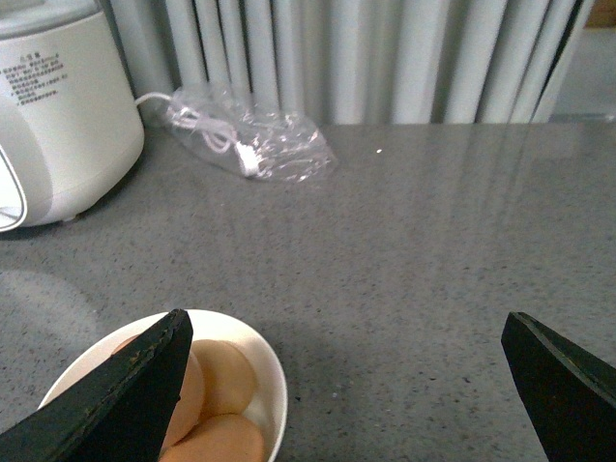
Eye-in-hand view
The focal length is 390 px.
Compare the depth of point (471, 56) and point (86, 318). Which is farther? point (471, 56)
What's the z-distance of point (389, 71) from the camera? Give it in meters. 0.541
For my depth test, please say which of point (563, 350) and point (300, 188) is the farther object. point (300, 188)
How far away from the viewer does point (562, 247) sit? Give it in meters. 0.334
In this picture, how far from the camera is point (251, 16)? Give it in meters. 0.471
How far is it from point (86, 318) over to point (471, 56)? Give it in meters. 0.526
Distance of point (300, 188) relative to point (562, 247)? Give it in meters. 0.254
